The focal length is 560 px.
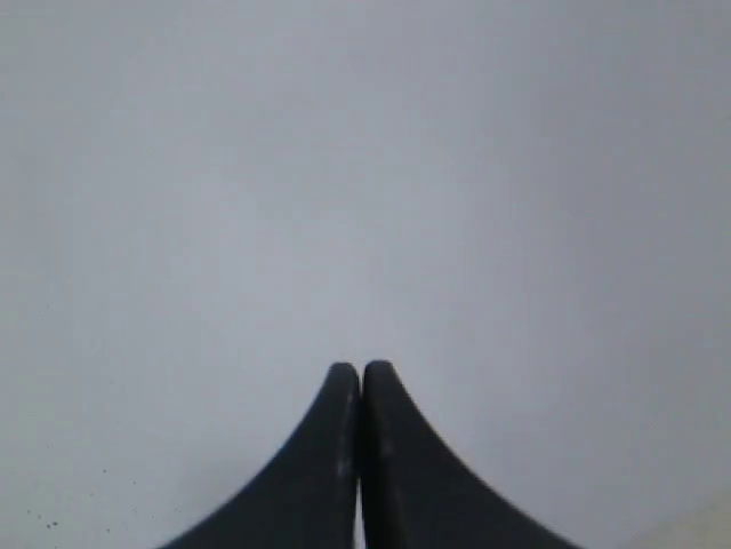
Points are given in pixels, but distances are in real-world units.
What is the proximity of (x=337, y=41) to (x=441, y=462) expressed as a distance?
14.11 inches

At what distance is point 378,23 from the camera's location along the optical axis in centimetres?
39.4

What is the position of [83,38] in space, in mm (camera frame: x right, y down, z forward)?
(-189, -143, 384)

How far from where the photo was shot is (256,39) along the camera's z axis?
0.389 m

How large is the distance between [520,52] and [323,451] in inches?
14.80

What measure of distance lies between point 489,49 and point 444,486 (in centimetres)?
37.4

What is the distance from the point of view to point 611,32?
1.318ft

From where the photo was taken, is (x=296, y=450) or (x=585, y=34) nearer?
(x=296, y=450)

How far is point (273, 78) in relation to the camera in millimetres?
387

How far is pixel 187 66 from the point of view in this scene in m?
0.385

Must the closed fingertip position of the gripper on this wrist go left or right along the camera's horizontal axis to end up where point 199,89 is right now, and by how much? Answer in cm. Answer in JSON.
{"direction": "left", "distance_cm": 11.1}

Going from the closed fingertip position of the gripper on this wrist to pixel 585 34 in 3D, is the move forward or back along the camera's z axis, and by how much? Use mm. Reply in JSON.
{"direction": "forward", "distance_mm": 281}

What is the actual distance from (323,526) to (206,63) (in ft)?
1.228

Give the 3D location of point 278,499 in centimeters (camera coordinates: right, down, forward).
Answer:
(-1.0, 3.0, 6.9)

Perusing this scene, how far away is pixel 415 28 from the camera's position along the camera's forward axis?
395 mm

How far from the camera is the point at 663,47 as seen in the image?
402 mm

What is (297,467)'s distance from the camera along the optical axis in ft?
0.252

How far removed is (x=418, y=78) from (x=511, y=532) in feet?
1.190

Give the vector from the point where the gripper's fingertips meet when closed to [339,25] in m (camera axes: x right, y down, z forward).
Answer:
(-0.016, -0.188, 0.273)

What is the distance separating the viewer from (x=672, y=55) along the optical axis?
0.402m

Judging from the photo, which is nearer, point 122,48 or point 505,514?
point 505,514

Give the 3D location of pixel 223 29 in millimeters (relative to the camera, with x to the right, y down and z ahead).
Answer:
(-96, -151, 389)

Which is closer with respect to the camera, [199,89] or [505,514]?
[505,514]

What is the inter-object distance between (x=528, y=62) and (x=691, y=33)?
0.121 m

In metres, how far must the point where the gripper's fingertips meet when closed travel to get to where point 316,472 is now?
0.045
